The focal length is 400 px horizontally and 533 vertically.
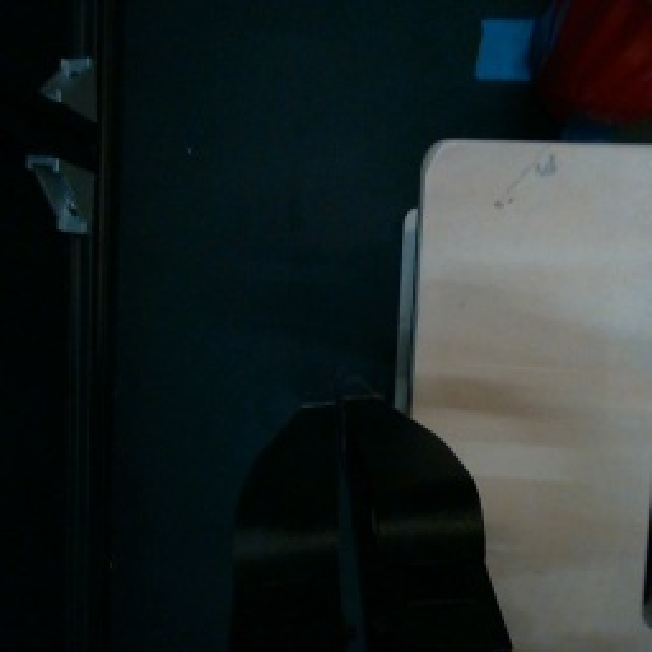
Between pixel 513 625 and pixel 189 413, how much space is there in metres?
0.229

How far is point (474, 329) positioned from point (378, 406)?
38 millimetres

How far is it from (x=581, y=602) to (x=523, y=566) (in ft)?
0.064

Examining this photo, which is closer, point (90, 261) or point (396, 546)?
point (396, 546)

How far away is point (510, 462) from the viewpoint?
12.4cm

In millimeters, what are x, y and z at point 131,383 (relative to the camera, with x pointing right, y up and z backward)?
(-132, -26, -264)

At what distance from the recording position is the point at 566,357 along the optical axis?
121mm

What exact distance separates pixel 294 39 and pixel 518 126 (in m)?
0.136

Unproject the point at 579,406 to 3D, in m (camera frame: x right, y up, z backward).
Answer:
(0.077, -0.017, -0.121)

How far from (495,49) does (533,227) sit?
0.475 ft

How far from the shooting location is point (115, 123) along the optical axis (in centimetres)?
25.6

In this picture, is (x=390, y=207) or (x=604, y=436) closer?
(x=604, y=436)

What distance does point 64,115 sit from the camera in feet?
0.775

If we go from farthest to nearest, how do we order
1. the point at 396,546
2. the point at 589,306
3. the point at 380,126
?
the point at 380,126 > the point at 589,306 > the point at 396,546

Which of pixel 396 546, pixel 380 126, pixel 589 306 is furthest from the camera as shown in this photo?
pixel 380 126

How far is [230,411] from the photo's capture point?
0.255 metres

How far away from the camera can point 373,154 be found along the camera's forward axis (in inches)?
9.28

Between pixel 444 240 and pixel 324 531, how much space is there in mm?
81

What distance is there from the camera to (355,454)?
0.359 feet

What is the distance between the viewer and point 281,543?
70mm

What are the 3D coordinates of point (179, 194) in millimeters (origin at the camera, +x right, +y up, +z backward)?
(-95, 65, -253)

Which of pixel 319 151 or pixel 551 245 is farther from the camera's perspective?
pixel 319 151

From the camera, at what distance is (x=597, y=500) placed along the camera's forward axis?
0.122 meters
